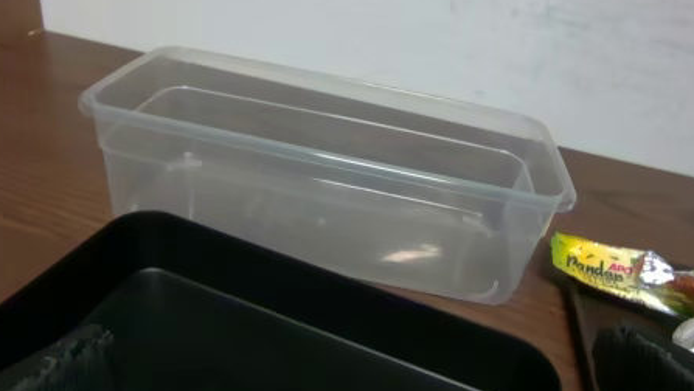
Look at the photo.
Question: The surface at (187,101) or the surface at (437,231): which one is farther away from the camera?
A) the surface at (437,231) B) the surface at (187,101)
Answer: B

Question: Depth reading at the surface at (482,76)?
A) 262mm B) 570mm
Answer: B

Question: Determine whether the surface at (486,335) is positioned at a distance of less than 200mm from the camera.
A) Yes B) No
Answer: B

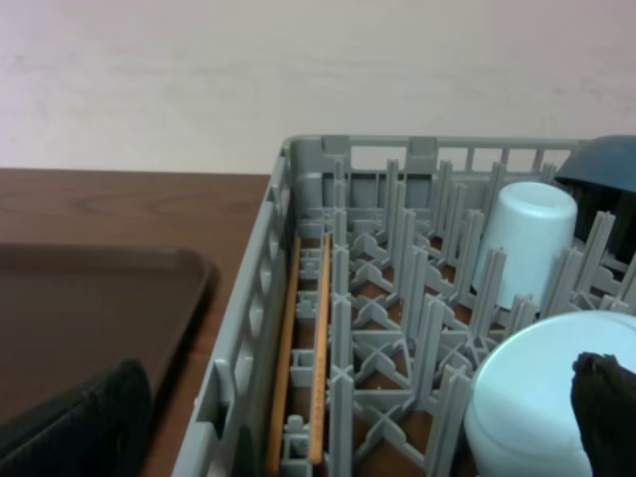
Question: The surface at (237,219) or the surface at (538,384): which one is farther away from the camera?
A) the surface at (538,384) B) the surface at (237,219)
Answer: B

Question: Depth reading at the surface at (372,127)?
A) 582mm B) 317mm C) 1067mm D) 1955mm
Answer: A

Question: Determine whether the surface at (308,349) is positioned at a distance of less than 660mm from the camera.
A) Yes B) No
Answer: A

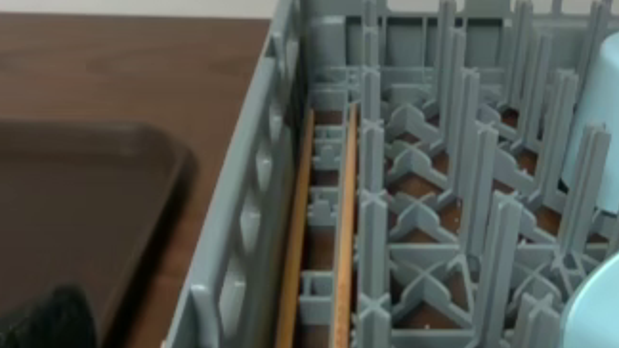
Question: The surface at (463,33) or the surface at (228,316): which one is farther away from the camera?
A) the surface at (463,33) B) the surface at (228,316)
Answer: A

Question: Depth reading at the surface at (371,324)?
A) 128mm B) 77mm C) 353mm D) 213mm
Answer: D

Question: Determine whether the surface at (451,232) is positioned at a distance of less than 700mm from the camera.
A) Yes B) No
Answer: A

